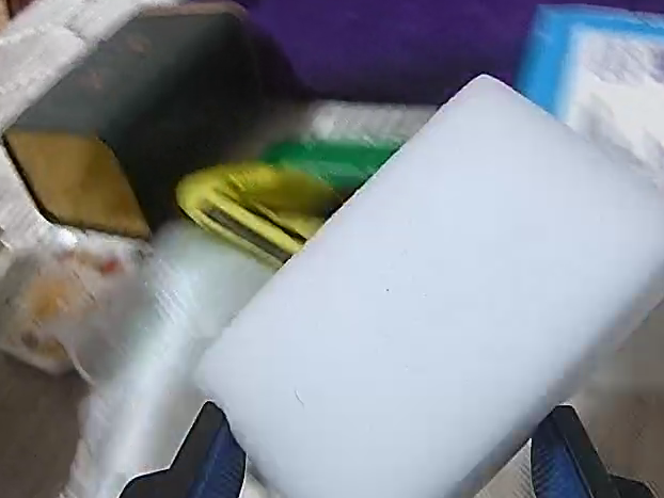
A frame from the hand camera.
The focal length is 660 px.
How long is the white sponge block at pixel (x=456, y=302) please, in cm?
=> About 8.2 cm, I think.
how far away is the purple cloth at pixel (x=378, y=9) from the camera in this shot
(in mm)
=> Its depth is about 412 mm.
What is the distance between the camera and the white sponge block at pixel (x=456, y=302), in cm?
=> The depth is 10.6 cm.
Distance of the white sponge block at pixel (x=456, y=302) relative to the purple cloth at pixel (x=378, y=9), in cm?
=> My estimate is 34.9 cm.
